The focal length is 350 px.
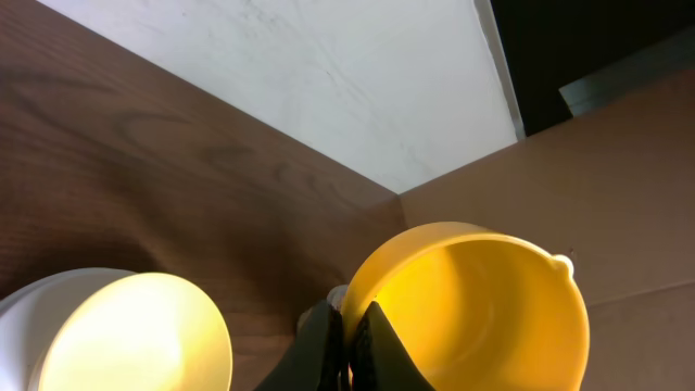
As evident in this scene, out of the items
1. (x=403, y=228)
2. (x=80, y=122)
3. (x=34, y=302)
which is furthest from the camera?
(x=403, y=228)

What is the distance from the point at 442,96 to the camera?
0.652 metres

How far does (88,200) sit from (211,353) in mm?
169

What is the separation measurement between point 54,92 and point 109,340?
0.740 ft

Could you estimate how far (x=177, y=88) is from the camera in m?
0.441

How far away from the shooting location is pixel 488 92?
681mm

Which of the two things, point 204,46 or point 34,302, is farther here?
point 204,46

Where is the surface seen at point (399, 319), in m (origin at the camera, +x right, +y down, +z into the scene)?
(0.016, 0.041, 0.115)

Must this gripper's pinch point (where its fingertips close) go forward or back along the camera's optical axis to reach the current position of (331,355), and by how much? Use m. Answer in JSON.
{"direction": "back", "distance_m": 0.023}

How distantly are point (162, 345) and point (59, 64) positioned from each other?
272mm

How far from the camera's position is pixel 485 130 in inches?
32.58

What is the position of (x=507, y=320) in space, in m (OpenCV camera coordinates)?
(0.051, 0.040, 0.113)

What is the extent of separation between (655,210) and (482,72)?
47.0 cm

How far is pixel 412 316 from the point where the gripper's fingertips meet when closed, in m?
0.030

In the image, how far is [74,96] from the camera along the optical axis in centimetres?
32.4

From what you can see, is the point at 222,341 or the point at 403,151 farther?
the point at 403,151

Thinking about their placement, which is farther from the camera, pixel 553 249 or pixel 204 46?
pixel 553 249

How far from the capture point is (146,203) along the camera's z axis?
0.346 metres

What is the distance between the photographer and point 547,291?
0.104m

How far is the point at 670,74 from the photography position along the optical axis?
75.2 centimetres

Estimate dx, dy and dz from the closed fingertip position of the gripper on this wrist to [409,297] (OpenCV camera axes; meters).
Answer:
(0.020, -0.001, 0.019)

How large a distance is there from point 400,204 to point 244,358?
2.476 ft

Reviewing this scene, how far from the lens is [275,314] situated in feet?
1.458

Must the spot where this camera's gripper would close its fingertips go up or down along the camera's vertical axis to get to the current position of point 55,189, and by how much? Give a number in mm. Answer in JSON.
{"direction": "up", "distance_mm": 39}

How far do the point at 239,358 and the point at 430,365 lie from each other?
0.318 meters

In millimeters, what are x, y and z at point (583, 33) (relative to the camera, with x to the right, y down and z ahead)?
(434, -303, 650)

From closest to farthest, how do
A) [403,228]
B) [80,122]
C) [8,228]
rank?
[8,228], [80,122], [403,228]
